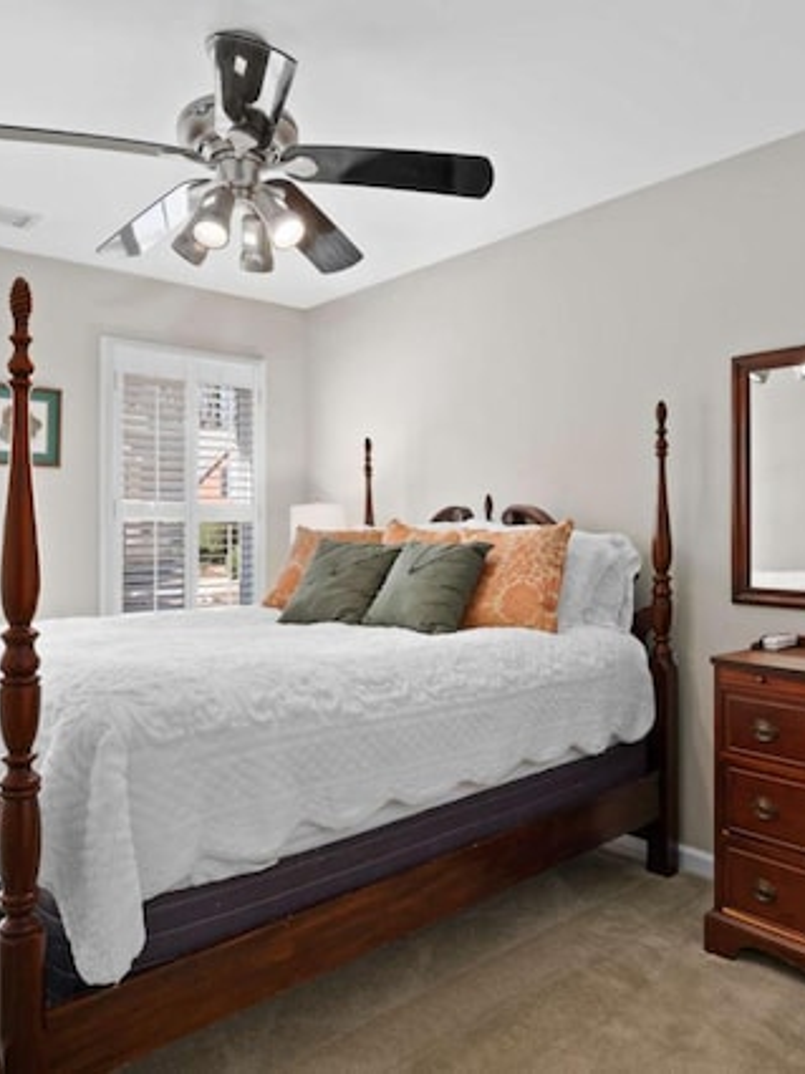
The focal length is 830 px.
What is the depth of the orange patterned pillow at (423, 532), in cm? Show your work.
Edge pixels: (383, 532), (462, 532)
Real size ≈ 33.8 cm
Size in pixels = 462 − 383 = 79 px
Distance = focal length × real size ÷ size in pixels = 830 × 33.8 ÷ 79 = 355.1 cm
